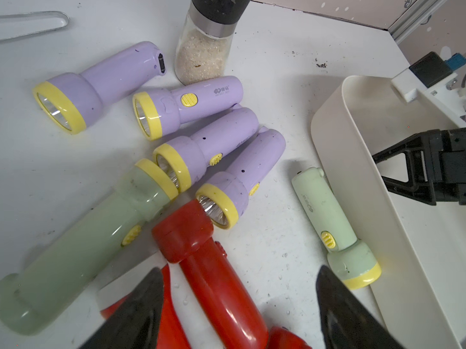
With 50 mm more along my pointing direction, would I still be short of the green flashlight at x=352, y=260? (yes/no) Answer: Yes.
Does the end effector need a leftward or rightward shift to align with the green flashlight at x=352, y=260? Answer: Right.
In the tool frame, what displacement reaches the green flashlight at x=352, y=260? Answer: Right by 114 mm, down by 101 mm and forward by 86 mm.
